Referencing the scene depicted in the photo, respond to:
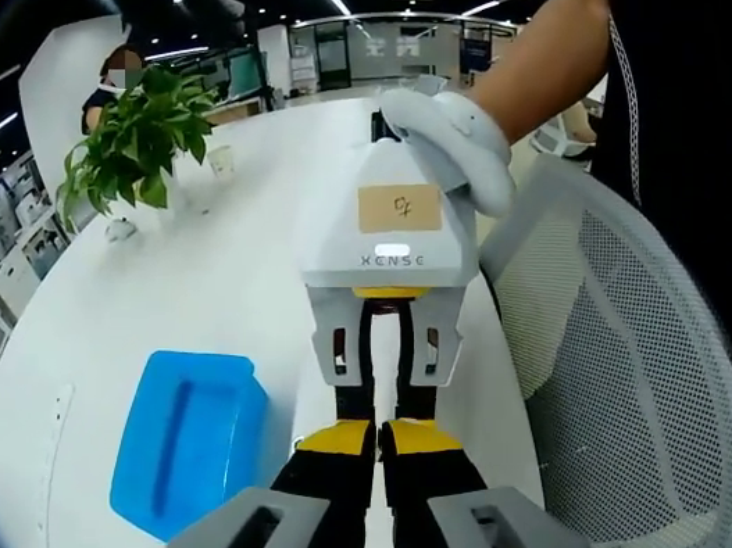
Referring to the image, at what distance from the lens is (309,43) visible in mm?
4749

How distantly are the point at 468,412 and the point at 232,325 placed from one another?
0.873 feet

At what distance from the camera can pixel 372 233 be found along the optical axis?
8.6cm

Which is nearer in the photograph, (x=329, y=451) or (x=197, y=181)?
(x=329, y=451)

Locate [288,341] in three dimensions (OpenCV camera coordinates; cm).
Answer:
(-8.1, 7.0, 29.0)

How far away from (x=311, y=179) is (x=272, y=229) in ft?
0.60

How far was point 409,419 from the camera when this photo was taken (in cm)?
15.2

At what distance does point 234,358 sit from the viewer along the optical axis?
8.45 inches

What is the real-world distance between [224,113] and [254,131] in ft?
6.64

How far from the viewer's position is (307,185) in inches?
22.13

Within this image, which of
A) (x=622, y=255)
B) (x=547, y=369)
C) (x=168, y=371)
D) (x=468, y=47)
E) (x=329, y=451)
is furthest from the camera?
(x=468, y=47)

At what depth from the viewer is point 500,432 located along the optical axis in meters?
0.20

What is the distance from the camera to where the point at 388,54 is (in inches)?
191.74

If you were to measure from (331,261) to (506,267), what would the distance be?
307mm

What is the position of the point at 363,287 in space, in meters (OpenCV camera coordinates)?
(-0.001, 0.004, 0.095)

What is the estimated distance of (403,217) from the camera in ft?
0.28

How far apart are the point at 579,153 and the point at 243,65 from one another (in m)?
2.23

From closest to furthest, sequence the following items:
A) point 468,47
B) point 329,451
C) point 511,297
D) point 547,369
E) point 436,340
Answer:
1. point 329,451
2. point 436,340
3. point 547,369
4. point 511,297
5. point 468,47

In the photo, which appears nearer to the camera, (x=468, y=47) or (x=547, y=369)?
(x=547, y=369)

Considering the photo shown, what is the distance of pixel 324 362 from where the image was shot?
15.7cm

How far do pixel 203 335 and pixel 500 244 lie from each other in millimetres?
376

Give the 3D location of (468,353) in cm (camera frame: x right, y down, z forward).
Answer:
(9.8, 7.5, 25.9)
